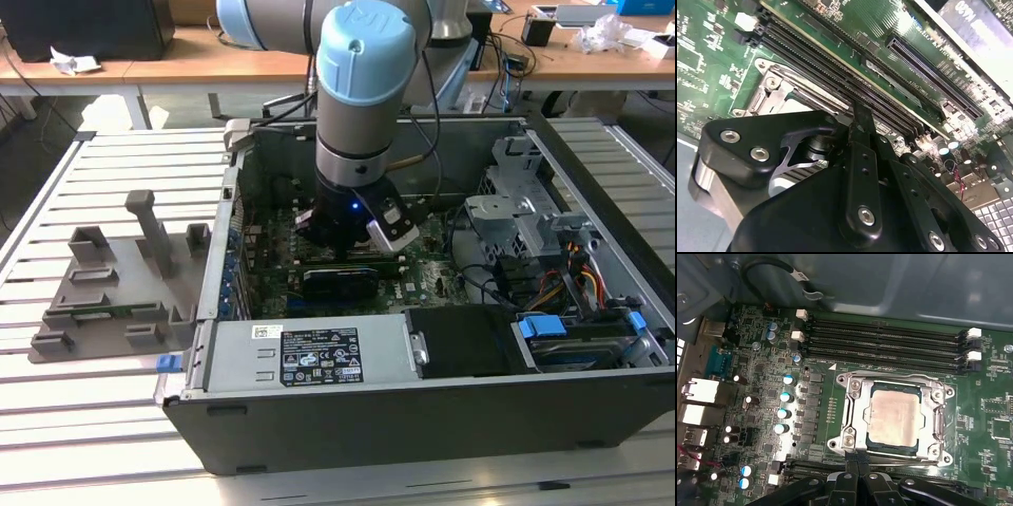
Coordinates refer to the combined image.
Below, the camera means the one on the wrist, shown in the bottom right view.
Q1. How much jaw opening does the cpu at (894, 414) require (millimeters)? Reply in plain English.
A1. 40mm wide.

